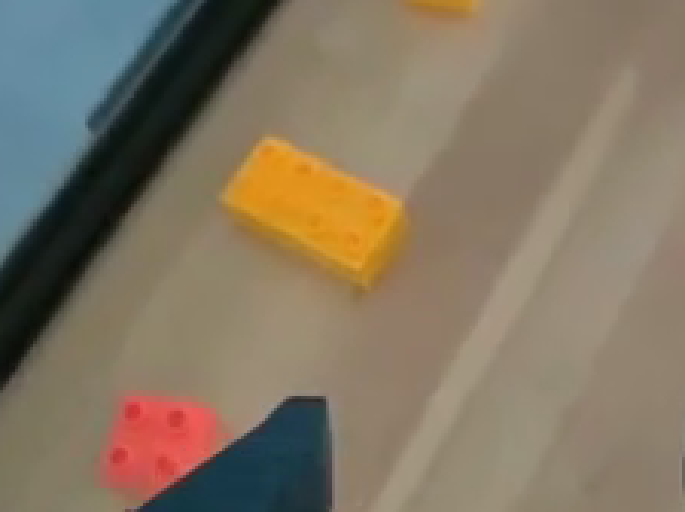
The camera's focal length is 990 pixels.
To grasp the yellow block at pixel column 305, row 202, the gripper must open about 3.4 cm.
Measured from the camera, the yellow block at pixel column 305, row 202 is 37.4 cm away.
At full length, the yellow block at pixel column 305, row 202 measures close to 6.9 cm.
